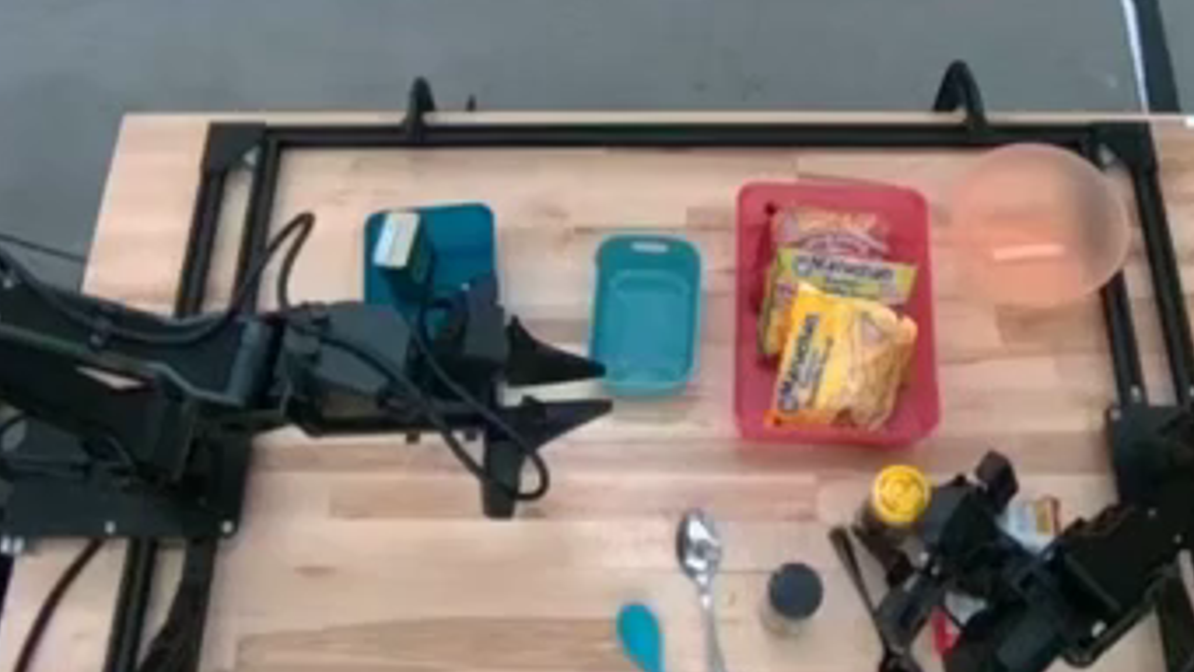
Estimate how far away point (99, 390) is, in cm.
86.5
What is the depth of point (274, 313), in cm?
75.4
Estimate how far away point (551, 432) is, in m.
0.801
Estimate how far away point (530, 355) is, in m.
0.808
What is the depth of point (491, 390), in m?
0.794
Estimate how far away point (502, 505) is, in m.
0.741
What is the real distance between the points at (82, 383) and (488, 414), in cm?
33.2
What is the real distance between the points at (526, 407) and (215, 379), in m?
0.203
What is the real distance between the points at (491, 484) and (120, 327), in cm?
25.9
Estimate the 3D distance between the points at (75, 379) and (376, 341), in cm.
31.4
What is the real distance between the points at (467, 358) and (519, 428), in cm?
7.1
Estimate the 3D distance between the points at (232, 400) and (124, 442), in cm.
21.7
